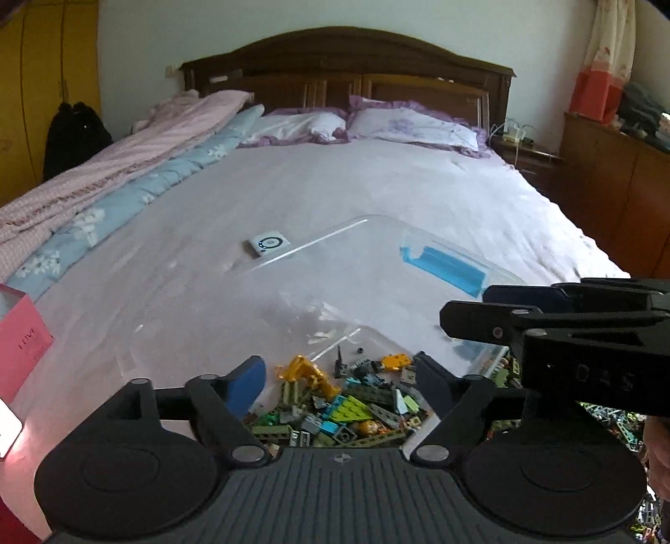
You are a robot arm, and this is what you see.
Input: Give me the depth of the point at 328,137. Tell me briefly.
Output: Around 50.7 inches.
Input: Tell me the distance from the viewpoint to the point at 374,63. Tell me briefly.
Output: Looks like 57.5 inches.
Input: From the camera's viewpoint, is the point at 166,168 closer in than the point at 155,378? Reply YES or NO.
Output: NO
Input: how far is it the point at 155,378 to the point at 374,63
Tell me briefly.
Output: About 72.8 inches, straight-line.
Input: Compare the depth of the point at 317,305 and the point at 323,225; which is closer to the camera? Tell me briefly.
Output: The point at 317,305 is nearer the lens.
